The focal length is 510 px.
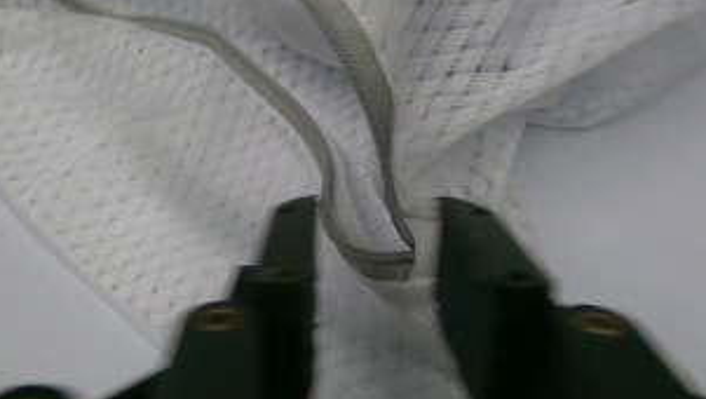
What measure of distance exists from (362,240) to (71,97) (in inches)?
4.78

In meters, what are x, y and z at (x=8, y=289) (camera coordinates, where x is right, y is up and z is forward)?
(-0.098, -0.026, 0.139)

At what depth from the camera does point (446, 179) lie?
139 millimetres

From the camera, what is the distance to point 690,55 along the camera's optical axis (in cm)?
17.8

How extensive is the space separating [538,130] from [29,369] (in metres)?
0.17

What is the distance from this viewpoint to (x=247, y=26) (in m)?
0.19

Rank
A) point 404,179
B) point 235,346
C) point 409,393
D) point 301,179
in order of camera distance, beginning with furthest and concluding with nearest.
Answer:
point 301,179 > point 404,179 > point 409,393 > point 235,346

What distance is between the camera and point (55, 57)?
0.604 feet

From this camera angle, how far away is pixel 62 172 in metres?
0.16

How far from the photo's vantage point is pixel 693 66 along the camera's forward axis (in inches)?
7.23

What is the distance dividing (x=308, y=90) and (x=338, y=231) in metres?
0.06

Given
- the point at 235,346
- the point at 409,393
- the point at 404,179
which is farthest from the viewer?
the point at 404,179

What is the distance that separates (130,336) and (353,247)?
0.211 feet

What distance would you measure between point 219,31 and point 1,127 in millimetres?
83

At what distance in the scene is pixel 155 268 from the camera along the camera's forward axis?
0.14 metres

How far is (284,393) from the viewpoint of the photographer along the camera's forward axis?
75 mm

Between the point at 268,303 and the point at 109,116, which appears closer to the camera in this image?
the point at 268,303

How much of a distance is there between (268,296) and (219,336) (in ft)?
0.03

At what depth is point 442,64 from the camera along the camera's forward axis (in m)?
0.13

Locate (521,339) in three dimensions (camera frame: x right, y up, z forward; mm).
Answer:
(24, -20, 73)

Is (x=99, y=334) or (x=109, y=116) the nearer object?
(x=99, y=334)

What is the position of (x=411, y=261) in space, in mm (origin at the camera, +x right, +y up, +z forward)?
(14, -15, 121)

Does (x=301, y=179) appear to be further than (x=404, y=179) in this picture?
Yes
